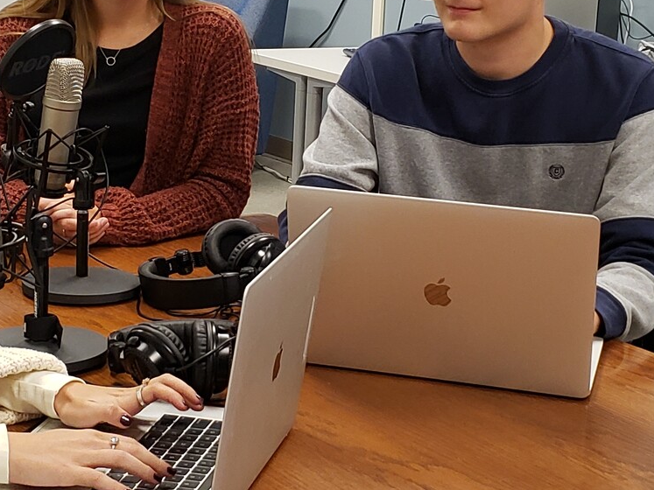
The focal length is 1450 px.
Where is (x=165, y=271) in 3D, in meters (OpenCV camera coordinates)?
(-0.21, 0.03, 1.86)

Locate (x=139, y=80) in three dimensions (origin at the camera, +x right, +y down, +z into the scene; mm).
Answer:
(-312, -275, 2405)

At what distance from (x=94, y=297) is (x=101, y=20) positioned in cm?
75

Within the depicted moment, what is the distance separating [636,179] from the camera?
1909 mm

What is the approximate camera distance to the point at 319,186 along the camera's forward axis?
1.89m

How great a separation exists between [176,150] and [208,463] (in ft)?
3.60

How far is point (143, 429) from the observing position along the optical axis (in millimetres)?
1426

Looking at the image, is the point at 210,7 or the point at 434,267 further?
the point at 210,7

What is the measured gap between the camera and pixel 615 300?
1.75 m

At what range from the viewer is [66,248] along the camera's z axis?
2.01 metres

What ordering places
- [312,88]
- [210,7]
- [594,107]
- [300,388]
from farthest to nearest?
[312,88] → [210,7] → [594,107] → [300,388]

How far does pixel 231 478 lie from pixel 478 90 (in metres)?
0.90

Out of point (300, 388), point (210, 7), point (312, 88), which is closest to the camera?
point (300, 388)

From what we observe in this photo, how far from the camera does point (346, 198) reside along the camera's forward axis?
150cm

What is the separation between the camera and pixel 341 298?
1.58 metres

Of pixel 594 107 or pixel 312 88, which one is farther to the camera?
pixel 312 88

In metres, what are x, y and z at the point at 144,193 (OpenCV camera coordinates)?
(-0.30, -0.08, 2.39)

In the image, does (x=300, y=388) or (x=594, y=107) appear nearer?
(x=300, y=388)

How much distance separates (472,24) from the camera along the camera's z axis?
1897mm

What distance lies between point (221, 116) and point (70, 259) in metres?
0.45

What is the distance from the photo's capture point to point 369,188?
200cm

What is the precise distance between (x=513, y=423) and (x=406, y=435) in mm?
122

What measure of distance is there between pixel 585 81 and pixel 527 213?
0.54 m
